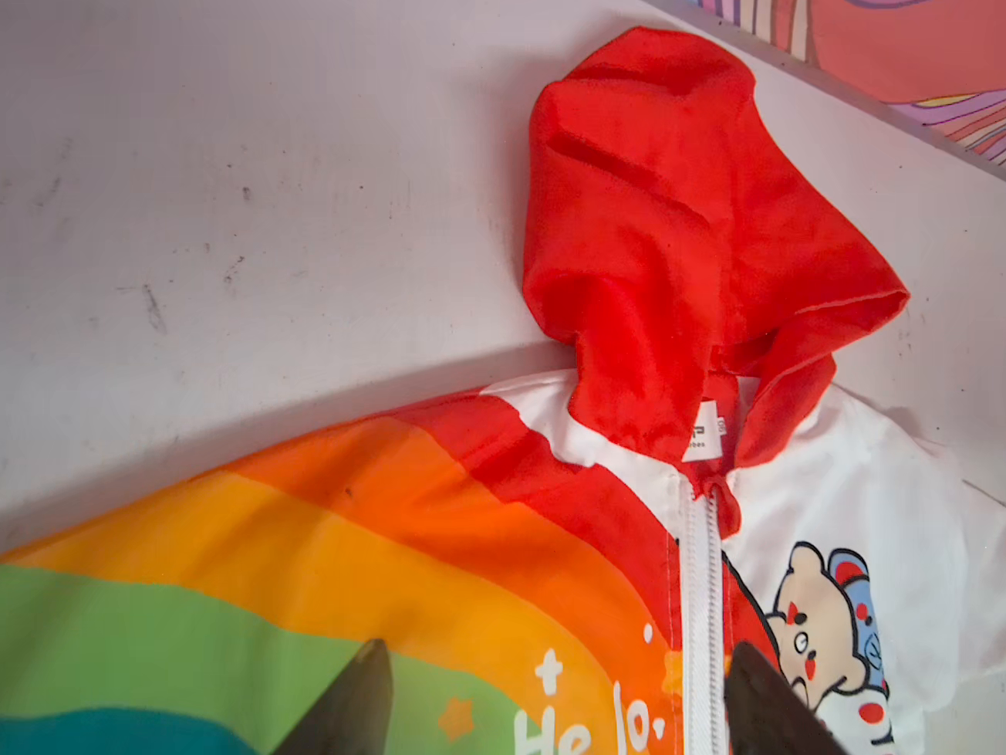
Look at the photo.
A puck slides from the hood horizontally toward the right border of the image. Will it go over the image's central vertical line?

no

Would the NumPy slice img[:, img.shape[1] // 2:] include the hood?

yes

